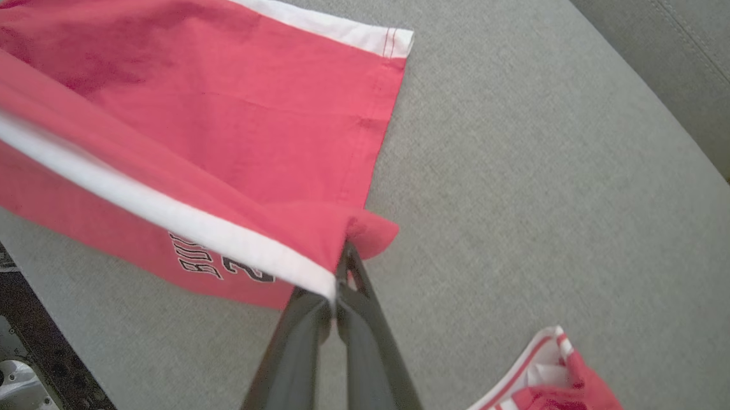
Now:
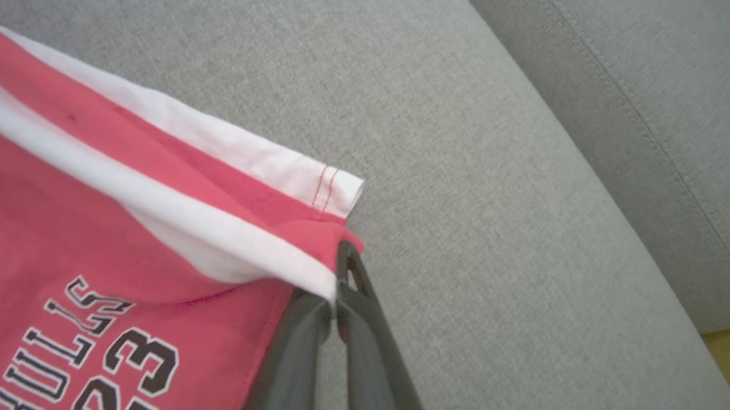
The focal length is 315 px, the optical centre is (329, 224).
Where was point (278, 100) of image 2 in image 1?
out of view
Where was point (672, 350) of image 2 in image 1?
[643, 123]
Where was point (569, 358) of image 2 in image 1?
[546, 125]
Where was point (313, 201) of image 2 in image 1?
[353, 45]
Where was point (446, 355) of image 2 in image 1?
[453, 125]
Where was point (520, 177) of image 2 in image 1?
[499, 10]
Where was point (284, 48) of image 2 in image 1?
out of view
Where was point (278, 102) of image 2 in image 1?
out of view
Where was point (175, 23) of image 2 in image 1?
out of view
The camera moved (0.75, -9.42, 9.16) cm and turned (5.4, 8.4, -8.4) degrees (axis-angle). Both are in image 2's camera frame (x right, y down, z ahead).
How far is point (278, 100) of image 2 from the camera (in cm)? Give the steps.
Match in image 1: out of view, so can't triangulate
Estimated depth ~ 15.0 cm
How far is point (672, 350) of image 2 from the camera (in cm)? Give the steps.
Match in image 1: (643, 123)
Lens distortion: too large to triangulate
Estimated depth ~ 17.3 cm
